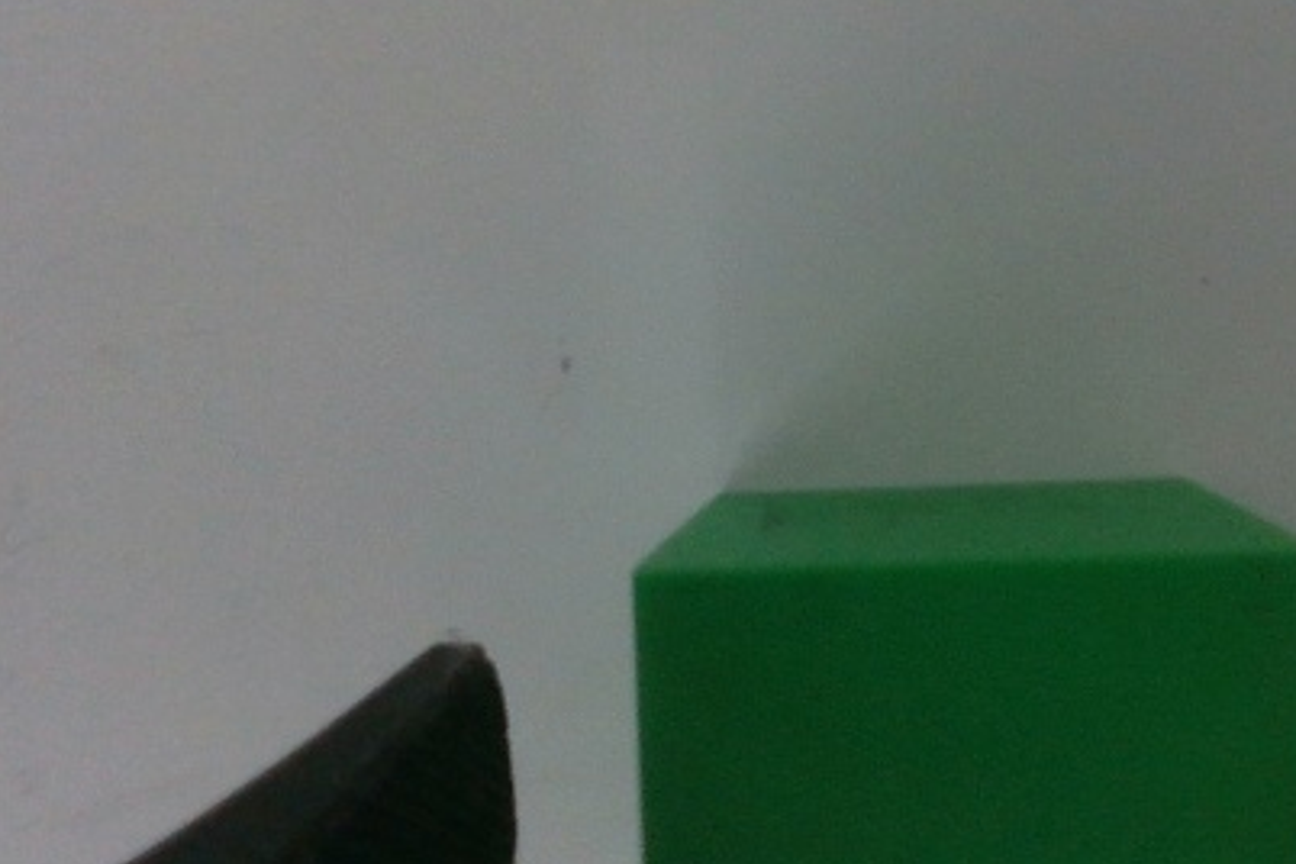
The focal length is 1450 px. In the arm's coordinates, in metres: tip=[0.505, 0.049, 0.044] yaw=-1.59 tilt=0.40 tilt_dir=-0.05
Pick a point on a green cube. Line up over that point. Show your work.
Green cube: pixel (978, 720)
Spot straight below the gripper: (939, 781)
Error right in the image ≈ 0.002 m
Error up in the image ≈ 0.008 m
Image right, in the arm's axes = (cos(yaw), sin(yaw)) = (cos(-1.59), sin(-1.59)) = (-0.019, -1.000)
Image up, in the arm's axes = (-sin(yaw), cos(yaw)) = (1.000, -0.019)
Move = error right * image right + error up * image up = 0.002 * (-0.019, -1.000) + 0.008 * (1.000, -0.019) = (0.008, -0.002) m
New position = tip + move = (0.505, 0.049) + (0.008, -0.002) = (0.513, 0.047) m
Distance to move = sqrt(0.008^2 + (-0.002)^2) = 0.008 m
Lined up before the move (within 0.02 m)? 0.008 < 0.02, so yes
